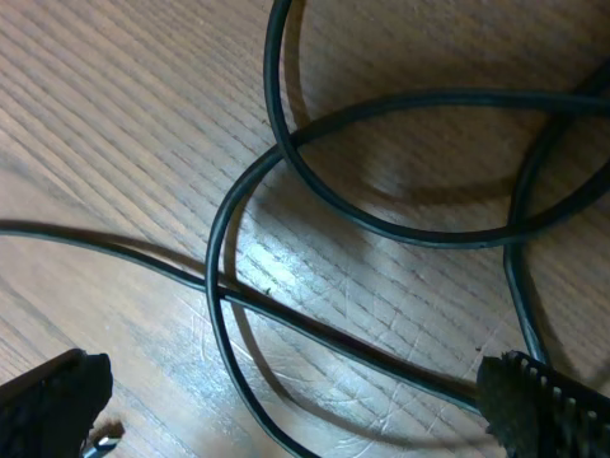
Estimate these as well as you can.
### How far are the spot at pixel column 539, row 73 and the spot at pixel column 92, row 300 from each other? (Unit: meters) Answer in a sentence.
The spot at pixel column 539, row 73 and the spot at pixel column 92, row 300 are 0.180 m apart.

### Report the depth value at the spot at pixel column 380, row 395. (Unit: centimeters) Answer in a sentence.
Relative to the camera, the spot at pixel column 380, row 395 sits at a depth of 14.9 cm.

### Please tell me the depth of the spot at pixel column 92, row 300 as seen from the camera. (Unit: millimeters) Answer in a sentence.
The distance between the lens and the spot at pixel column 92, row 300 is 173 mm.

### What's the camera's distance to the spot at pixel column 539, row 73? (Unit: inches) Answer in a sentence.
In camera coordinates, the spot at pixel column 539, row 73 has a depth of 4.2 in.

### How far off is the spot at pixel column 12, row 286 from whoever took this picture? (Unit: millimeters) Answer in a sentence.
The spot at pixel column 12, row 286 has a depth from the camera of 184 mm.

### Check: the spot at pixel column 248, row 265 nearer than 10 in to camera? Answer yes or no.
yes

